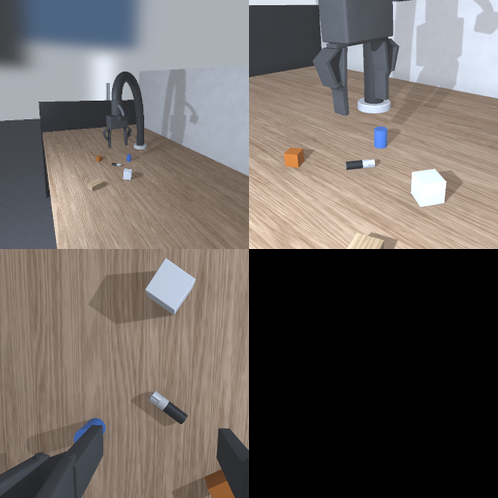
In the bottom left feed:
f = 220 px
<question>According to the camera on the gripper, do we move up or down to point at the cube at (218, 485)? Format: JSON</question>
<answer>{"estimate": "down"}</answer>
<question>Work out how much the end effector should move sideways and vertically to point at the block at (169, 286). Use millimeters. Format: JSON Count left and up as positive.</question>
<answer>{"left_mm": -9, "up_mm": 127}</answer>
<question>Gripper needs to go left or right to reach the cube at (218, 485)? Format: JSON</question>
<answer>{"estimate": "right"}</answer>
